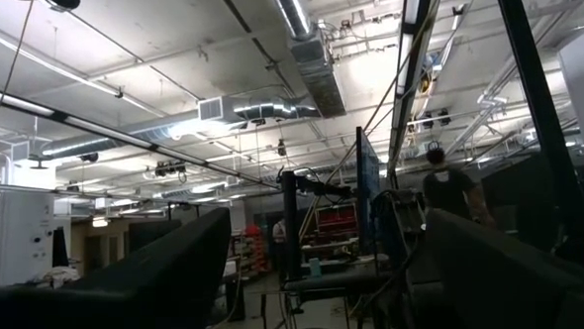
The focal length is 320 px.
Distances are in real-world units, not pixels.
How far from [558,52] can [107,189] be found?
19.655 ft

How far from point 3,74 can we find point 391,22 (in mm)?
3472

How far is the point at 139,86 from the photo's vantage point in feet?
11.251

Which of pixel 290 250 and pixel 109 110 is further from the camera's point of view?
pixel 109 110

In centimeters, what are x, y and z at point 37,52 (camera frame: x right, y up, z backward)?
(-217.4, 95.9, -277.3)

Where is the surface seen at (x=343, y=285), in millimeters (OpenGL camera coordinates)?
(164, -382, -1003)

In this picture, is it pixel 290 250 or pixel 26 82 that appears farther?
pixel 26 82

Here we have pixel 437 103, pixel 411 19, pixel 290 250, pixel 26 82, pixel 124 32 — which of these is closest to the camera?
pixel 290 250

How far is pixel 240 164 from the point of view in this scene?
5114 millimetres

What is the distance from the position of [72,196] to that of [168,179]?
1231 mm

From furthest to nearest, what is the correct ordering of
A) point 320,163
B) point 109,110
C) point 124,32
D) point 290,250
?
point 320,163, point 109,110, point 124,32, point 290,250

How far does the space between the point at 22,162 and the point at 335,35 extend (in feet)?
12.545

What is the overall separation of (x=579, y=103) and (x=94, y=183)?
6.080 metres

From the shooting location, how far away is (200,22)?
2724 mm

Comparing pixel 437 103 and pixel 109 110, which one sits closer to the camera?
pixel 109 110

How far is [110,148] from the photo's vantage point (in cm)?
370.5

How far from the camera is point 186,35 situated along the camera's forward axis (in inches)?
112.10

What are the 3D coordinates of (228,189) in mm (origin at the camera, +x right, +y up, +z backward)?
(-952, -378, -4840)

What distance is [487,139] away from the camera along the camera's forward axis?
15.738ft

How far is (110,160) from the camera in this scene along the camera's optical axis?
4.495 m

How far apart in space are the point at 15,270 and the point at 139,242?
51.09 inches

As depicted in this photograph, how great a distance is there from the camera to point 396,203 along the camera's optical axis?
1.649 feet

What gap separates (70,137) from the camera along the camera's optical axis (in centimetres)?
379.5
